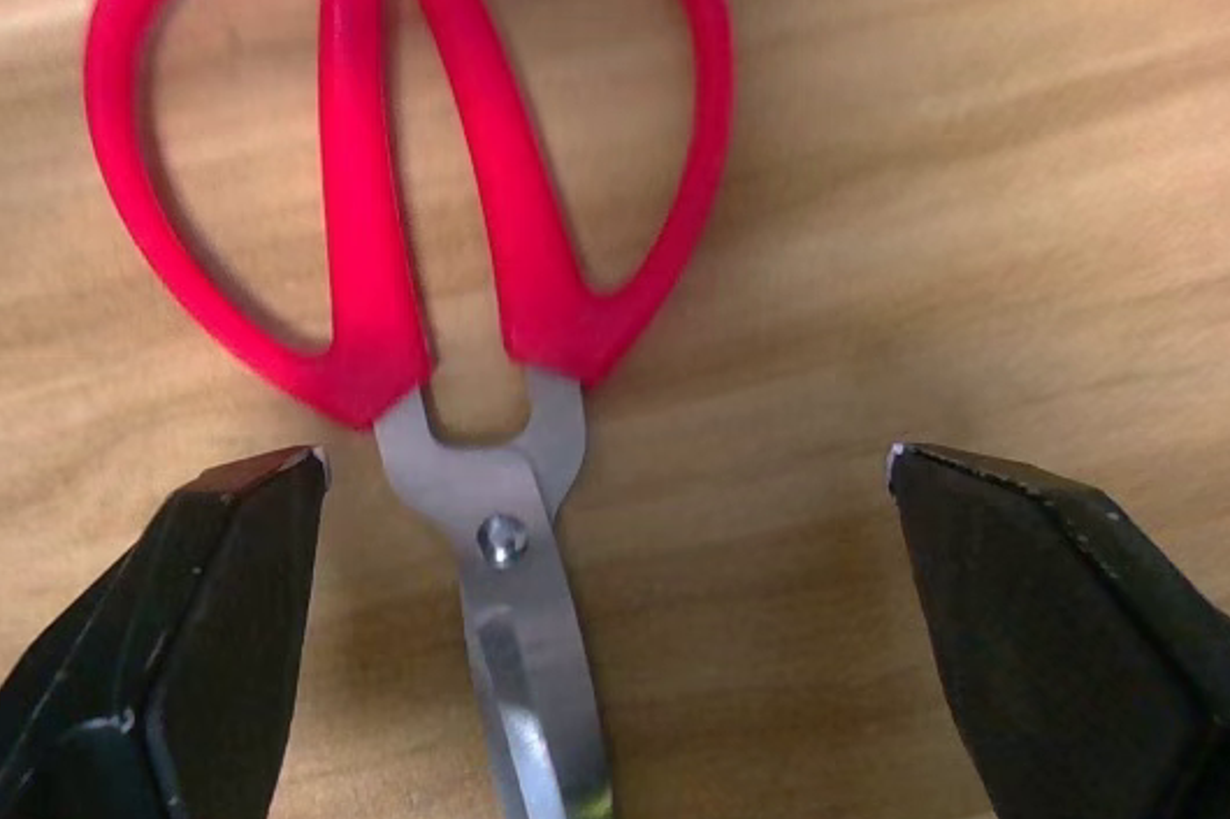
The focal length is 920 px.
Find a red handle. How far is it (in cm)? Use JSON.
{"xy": [567, 325], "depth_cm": 11.9}
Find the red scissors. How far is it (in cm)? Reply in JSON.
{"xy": [495, 499], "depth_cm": 11.6}
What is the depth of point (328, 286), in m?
0.125
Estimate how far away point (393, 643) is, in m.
0.114
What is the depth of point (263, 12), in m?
0.134
